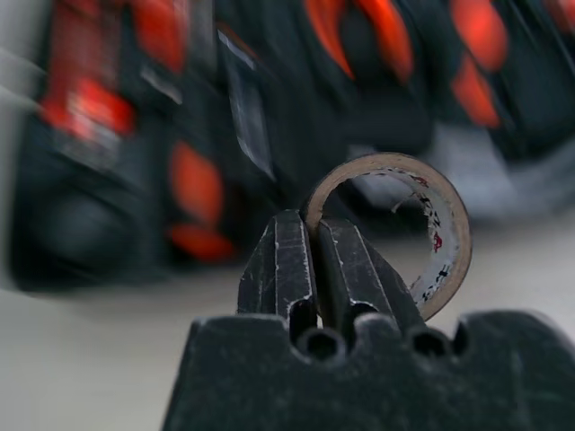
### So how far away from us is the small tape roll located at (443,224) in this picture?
roughly 10.8cm

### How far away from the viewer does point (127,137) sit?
roughly 17.0cm

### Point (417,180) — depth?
roughly 11.3cm

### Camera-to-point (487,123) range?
roughly 16.0cm

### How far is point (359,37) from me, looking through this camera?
roughly 17.9cm

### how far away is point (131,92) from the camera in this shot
roughly 18.1cm

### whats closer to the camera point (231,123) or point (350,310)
point (350,310)

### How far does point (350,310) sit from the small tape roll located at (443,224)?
roughly 6.0cm

